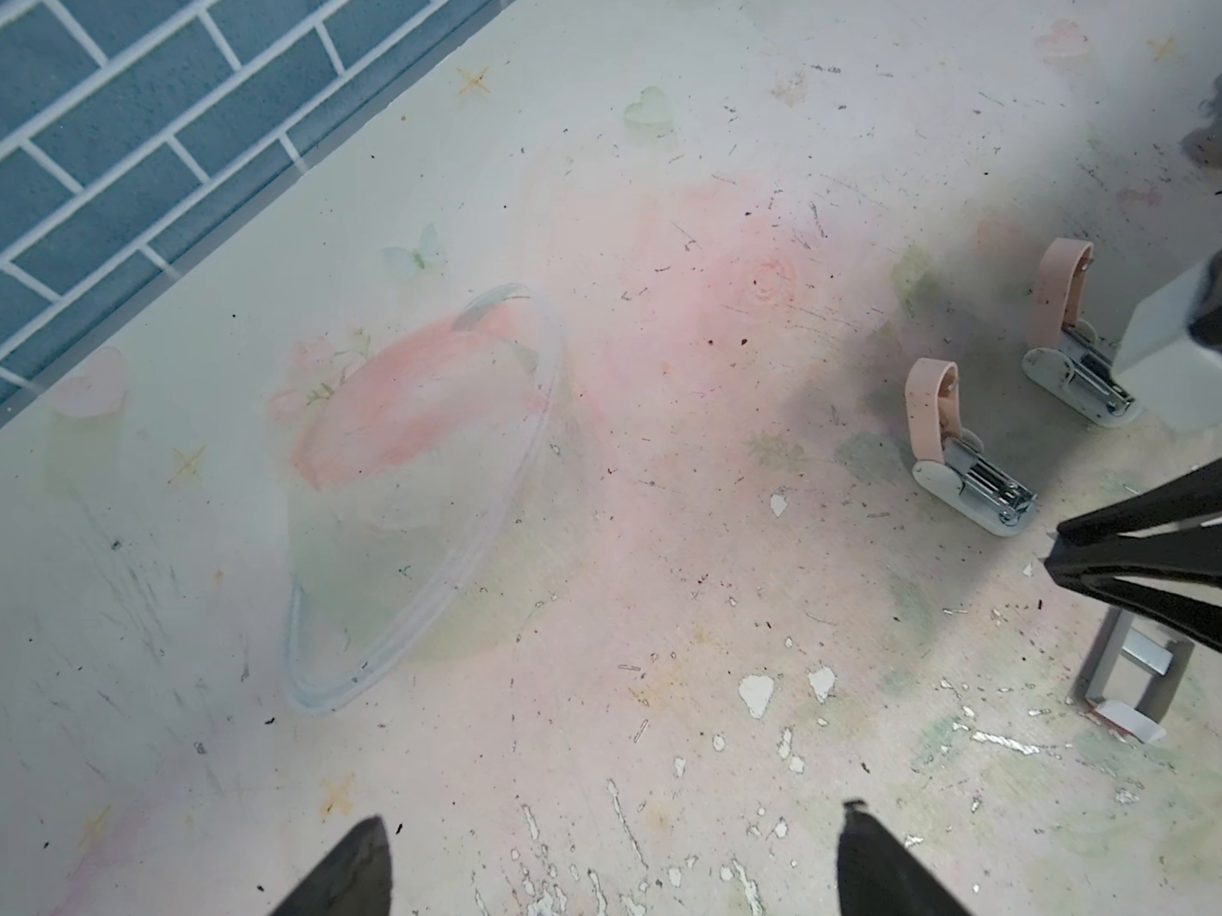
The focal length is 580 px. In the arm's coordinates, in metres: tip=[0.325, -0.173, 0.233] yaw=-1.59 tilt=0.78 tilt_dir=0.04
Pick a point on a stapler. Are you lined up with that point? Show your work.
Stapler: at (955, 471)
Spot straight below the gripper: (630, 749)
Error right in the picture ≈ 0.179 m
Error up in the picture ≈ 0.129 m
Picture right, in the arm's axes = (cos(yaw), sin(yaw)) = (cos(-1.59), sin(-1.59)) = (-0.019, -1.000)
Picture up, in the arm's axes = (-sin(yaw), cos(yaw)) = (1.000, -0.019)
Move = error right · picture right + error up · picture up = 0.179 · (-0.019, -1.000) + 0.129 · (1.000, -0.019) = (0.126, -0.181) m
Target = tip + move = (0.325, -0.173) + (0.126, -0.181) = (0.451, -0.354) m
Distance to move = √(0.126² + (-0.181)²) = 0.221 m
Lined up (within 0.02 m)? 0.221 ≥ 0.02, so no
